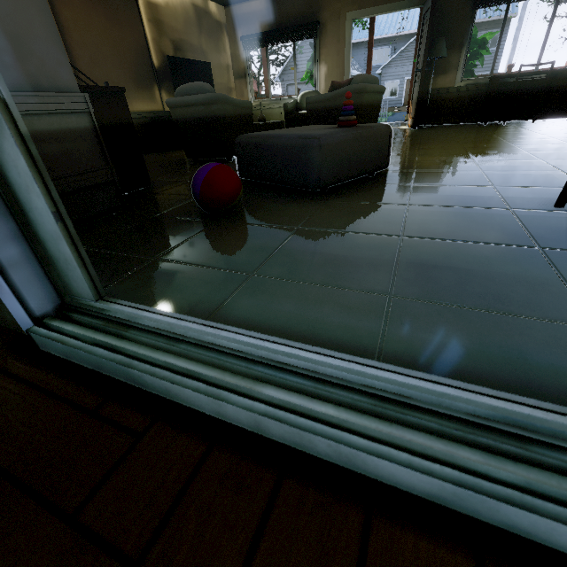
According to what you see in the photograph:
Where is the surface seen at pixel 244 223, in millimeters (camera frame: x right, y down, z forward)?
(-222, -336, 1595)

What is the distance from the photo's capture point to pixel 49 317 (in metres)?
0.82

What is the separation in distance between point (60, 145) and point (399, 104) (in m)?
33.0

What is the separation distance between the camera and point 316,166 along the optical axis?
1849 mm

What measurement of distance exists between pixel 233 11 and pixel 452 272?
9.08m

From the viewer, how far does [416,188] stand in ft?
6.47

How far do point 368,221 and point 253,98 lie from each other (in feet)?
26.3

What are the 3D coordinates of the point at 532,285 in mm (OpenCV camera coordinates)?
(783, 7, 893)

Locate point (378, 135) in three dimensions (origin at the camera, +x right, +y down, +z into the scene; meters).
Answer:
(0.72, -1.13, 2.15)

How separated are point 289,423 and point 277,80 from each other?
3142 centimetres

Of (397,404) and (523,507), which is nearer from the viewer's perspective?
(523,507)

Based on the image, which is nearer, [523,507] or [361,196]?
[523,507]

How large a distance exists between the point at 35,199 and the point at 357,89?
4180mm

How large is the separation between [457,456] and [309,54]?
30.9m

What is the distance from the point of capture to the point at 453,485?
396 mm

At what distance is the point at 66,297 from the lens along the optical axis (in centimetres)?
84

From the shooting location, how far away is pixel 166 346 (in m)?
0.69

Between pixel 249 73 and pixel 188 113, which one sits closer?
pixel 188 113

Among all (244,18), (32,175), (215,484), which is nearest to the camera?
(215,484)

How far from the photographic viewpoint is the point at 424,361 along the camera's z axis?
665 millimetres

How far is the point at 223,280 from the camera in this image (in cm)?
106

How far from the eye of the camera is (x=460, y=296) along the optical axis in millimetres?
873

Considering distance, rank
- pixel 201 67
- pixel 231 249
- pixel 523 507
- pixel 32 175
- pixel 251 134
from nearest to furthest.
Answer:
pixel 523 507 < pixel 32 175 < pixel 231 249 < pixel 251 134 < pixel 201 67
